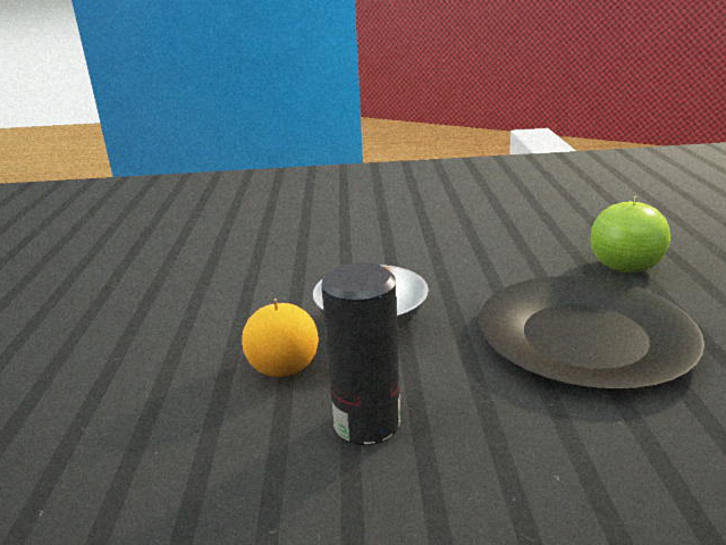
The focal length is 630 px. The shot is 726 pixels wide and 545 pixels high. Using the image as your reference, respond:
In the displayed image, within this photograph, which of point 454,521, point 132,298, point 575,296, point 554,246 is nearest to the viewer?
point 454,521

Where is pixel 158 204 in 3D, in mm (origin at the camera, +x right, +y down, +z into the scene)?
(-322, -106, 1002)

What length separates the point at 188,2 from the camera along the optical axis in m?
1.59

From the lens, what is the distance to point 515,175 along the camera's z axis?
104.8 cm

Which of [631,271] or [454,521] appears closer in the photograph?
[454,521]

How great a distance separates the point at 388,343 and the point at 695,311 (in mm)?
369

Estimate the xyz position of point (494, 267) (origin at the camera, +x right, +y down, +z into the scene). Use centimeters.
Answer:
(15.5, -0.6, 74.8)

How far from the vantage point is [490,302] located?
64.4cm

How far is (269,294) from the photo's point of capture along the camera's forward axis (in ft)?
2.34

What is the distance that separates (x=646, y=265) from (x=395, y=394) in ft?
1.21

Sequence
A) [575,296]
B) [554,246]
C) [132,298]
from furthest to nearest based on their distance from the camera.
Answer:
[554,246] > [132,298] > [575,296]

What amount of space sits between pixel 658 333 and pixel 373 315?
31.4 centimetres

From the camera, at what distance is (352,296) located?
16.77 inches

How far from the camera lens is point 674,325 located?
594 millimetres

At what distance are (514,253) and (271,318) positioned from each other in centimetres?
35.8

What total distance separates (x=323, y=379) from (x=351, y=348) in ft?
0.43

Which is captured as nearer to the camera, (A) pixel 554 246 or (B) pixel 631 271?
(B) pixel 631 271

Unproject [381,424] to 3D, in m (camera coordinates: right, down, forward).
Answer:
(0.014, 0.114, 0.475)

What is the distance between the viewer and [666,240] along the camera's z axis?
2.238 ft

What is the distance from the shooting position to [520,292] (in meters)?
0.66

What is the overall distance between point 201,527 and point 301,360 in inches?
6.51

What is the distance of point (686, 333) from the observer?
578 millimetres
